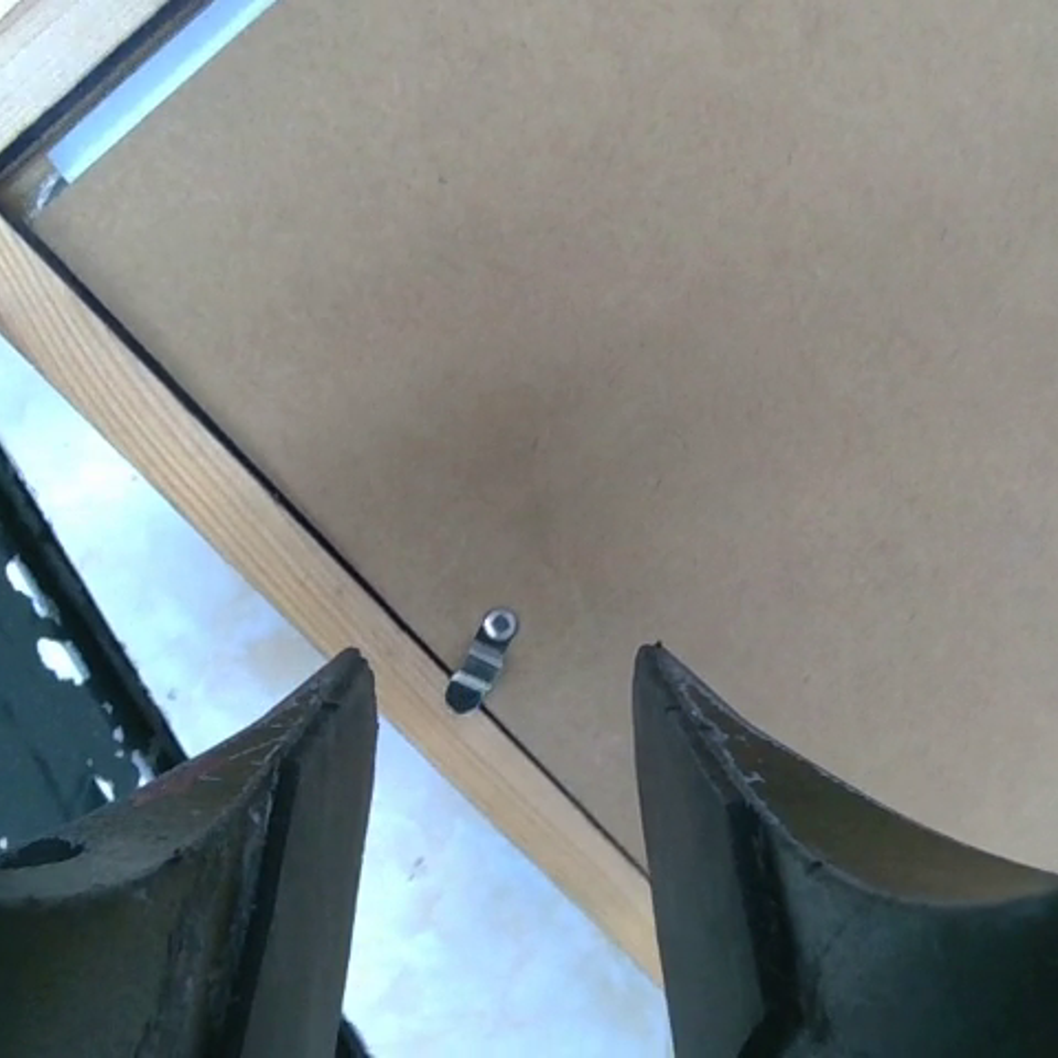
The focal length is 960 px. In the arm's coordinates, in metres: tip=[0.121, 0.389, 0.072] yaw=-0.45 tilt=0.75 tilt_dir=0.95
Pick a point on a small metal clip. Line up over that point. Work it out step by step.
Small metal clip: pixel (479, 671)
Spot straight below the gripper: (472, 606)
Error right in the picture ~ 0.002 m
Error up in the picture ~ -0.013 m
Picture right, in the arm's axes = (cos(yaw), sin(yaw)) = (cos(-0.45), sin(-0.45)) = (0.900, -0.435)
Picture up, in the arm's axes = (-sin(yaw), cos(yaw)) = (0.435, 0.900)
Move = error right * picture right + error up * picture up = 0.002 * (0.900, -0.435) + (-0.013) * (0.435, 0.900) = (-0.004, -0.013) m
Target = tip + move = (0.121, 0.389) + (-0.004, -0.013) = (0.117, 0.376) m
Distance to move = sqrt((-0.004)**2 + (-0.013)**2) = 0.014 m
Lined up to begin with (within 0.02 m)? 0.014 < 0.02, so yes
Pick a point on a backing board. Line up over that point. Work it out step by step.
Backing board: pixel (856, 347)
Spot straight below the gripper: (472, 606)
Error right in the picture ~ 0.080 m
Error up in the picture ~ 0.053 m
Picture right, in the arm's axes = (cos(yaw), sin(yaw)) = (cos(-0.45), sin(-0.45)) = (0.900, -0.435)
Picture up, in the arm's axes = (-sin(yaw), cos(yaw)) = (0.435, 0.900)
Move = error right * picture right + error up * picture up = 0.080 * (0.900, -0.435) + 0.053 * (0.435, 0.900) = (0.095, 0.013) m
Target = tip + move = (0.121, 0.389) + (0.095, 0.013) = (0.216, 0.402) m
Distance to move = sqrt(0.095**2 + 0.013**2) = 0.096 m
Lined up to begin with (within 0.02 m)? 0.096 >= 0.02, so no
